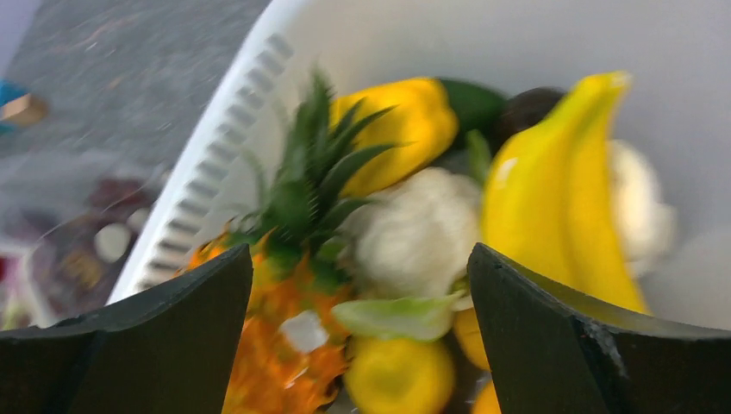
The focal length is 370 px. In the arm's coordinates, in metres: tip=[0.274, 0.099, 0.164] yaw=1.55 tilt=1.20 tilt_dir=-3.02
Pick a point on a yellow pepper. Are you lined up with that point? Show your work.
Yellow pepper: pixel (405, 129)
Going straight down, the gripper lands at: (390, 265)
Offset right in the picture ≈ 0.010 m
Offset up in the picture ≈ 0.076 m
Picture right, in the arm's axes = (cos(yaw), sin(yaw)) = (cos(1.55), sin(1.55)) = (0.021, 1.000)
Picture up, in the arm's axes = (-sin(yaw), cos(yaw)) = (-1.000, 0.021)
Move = offset right × picture right + offset up × picture up = 0.010 × (0.021, 1.000) + 0.076 × (-1.000, 0.021) = (-0.076, 0.012) m
New position = tip + move = (0.274, 0.099) + (-0.076, 0.012) = (0.198, 0.111) m
Length of the move = √((-0.076)² + 0.012²) = 0.077 m
Lined up (within 0.02 m)? 0.077 ≥ 0.02, so no
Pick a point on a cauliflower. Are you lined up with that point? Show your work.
Cauliflower: pixel (418, 233)
Going straight down, the gripper lands at: (390, 265)
Offset right in the picture ≈ 0.015 m
Offset up in the picture ≈ 0.016 m
Picture right, in the arm's axes = (cos(yaw), sin(yaw)) = (cos(1.55), sin(1.55)) = (0.021, 1.000)
Picture up, in the arm's axes = (-sin(yaw), cos(yaw)) = (-1.000, 0.021)
Move = offset right × picture right + offset up × picture up = 0.015 × (0.021, 1.000) + 0.016 × (-1.000, 0.021) = (-0.016, 0.015) m
New position = tip + move = (0.274, 0.099) + (-0.016, 0.015) = (0.258, 0.114) m
Length of the move = √((-0.016)² + 0.015²) = 0.022 m
Lined up (within 0.02 m)? 0.022 ≥ 0.02, so no
